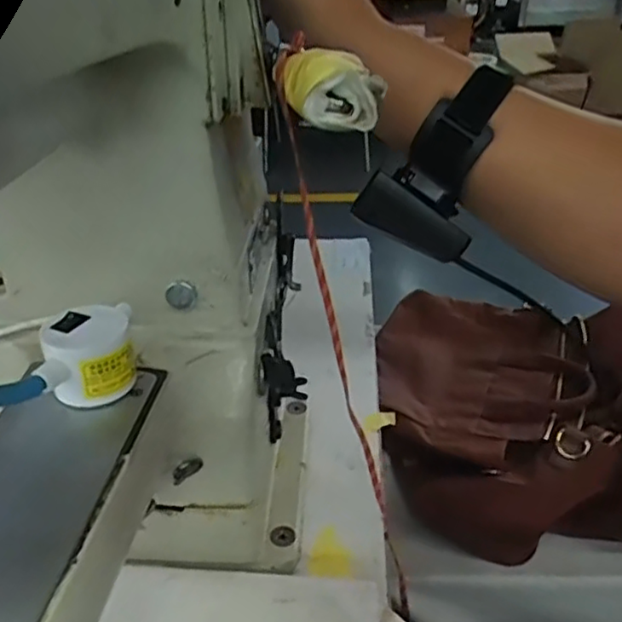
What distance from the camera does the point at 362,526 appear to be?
419 millimetres

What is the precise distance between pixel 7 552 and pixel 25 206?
15.1 centimetres

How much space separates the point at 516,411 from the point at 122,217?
1.714 ft

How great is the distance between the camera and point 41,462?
251 millimetres

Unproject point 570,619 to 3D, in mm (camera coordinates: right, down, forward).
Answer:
(261, 309, 645)

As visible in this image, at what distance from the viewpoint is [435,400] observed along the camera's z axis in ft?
2.396

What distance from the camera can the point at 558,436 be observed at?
597 mm

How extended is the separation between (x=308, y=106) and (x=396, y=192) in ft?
0.389

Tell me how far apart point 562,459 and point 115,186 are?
0.484 metres

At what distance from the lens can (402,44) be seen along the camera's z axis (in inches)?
13.71

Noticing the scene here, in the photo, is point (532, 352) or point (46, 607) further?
point (532, 352)

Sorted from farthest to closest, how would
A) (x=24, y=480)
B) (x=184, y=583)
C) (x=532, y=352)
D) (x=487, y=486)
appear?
1. (x=532, y=352)
2. (x=487, y=486)
3. (x=184, y=583)
4. (x=24, y=480)

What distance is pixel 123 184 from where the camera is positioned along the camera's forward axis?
0.284 m

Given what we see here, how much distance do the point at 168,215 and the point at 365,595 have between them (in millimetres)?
229

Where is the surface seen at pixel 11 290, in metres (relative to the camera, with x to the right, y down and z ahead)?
(-0.148, -0.010, 0.317)

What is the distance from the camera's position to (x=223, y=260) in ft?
0.995

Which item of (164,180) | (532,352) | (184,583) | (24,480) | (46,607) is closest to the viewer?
(46,607)

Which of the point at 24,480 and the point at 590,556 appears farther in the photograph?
the point at 590,556

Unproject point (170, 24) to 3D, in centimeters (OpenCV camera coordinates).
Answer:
(-5.2, -10.6, 23.8)

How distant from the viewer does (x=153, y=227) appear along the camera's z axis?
0.965ft

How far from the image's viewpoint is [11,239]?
0.301m

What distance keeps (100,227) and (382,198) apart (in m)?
0.161

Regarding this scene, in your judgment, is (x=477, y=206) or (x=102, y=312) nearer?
(x=102, y=312)
